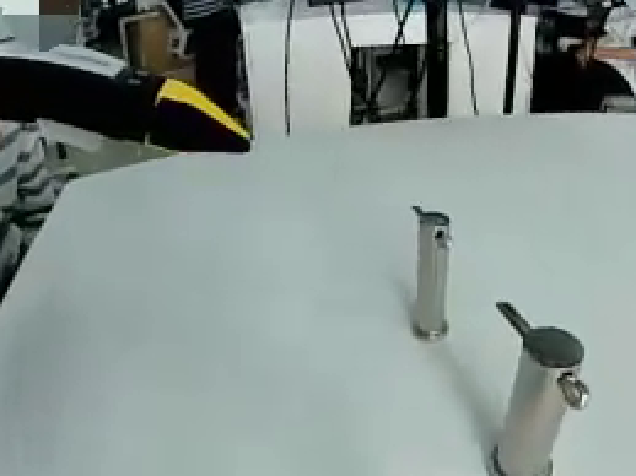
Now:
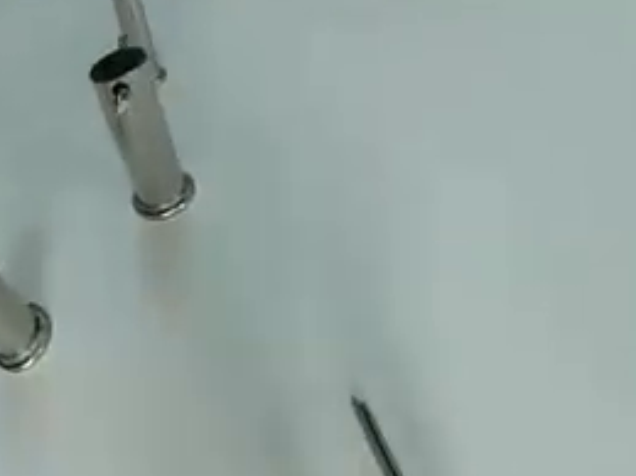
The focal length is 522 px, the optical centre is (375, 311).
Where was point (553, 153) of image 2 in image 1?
out of view
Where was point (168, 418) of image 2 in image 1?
out of view
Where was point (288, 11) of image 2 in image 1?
[526, 259]
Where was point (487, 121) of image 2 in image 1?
out of view
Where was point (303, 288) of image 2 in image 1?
out of view
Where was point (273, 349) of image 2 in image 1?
out of view
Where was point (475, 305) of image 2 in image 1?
out of view
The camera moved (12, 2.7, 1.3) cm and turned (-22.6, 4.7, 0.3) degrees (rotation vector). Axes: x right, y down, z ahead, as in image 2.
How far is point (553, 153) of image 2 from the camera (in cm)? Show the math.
Same point in image 1: out of view, so can't triangulate
Depth by eye ≈ 21.1 cm
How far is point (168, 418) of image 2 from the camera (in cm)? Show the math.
Same point in image 1: out of view, so can't triangulate
Depth by eye ≈ 14.6 cm
